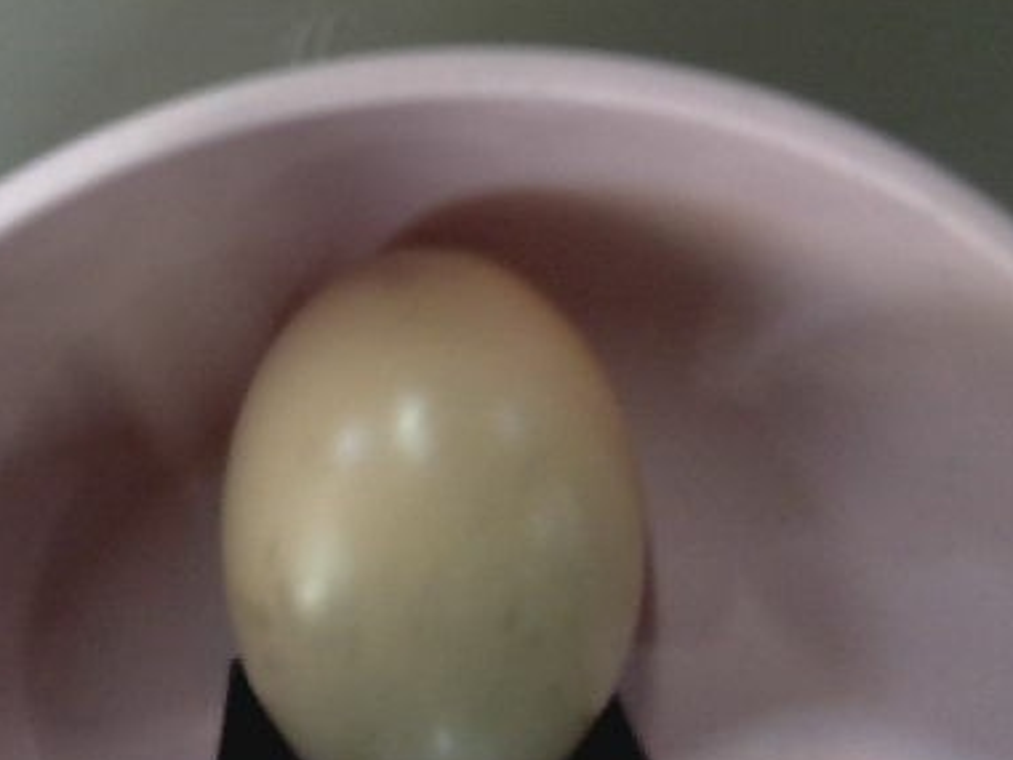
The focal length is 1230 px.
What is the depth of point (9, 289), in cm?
9.9
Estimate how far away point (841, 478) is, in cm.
13.0
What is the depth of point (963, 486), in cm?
11.7
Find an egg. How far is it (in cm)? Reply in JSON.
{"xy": [433, 510], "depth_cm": 10.9}
